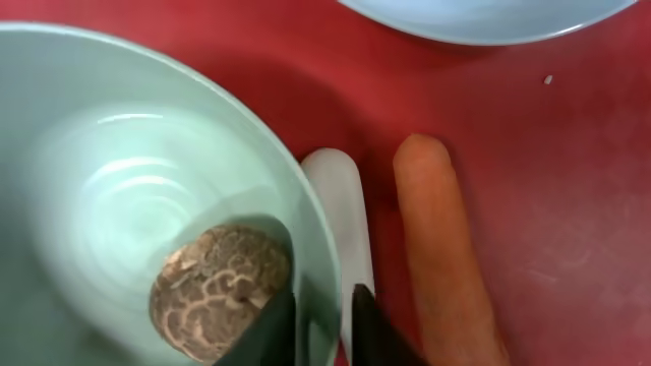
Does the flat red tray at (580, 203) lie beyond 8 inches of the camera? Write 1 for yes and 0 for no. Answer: 0
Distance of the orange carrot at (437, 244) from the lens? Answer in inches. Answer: 4.4 inches
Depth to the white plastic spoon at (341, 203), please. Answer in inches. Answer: 4.3 inches
